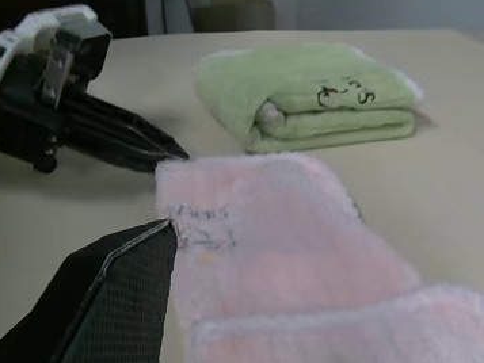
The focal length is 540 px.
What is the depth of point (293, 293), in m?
0.262
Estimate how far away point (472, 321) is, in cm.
23.0
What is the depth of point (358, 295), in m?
0.263
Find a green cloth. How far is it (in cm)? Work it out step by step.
Pixel: (313, 95)
Opposite edges: (207, 107), (414, 85)
Apparent size = √((414 - 207)² + (107 - 85)²) = 208 px
True size ≈ 16.3 cm
Distance = focal length × true size / apparent size = 540 × 16.3 / 208 = 42.3 cm
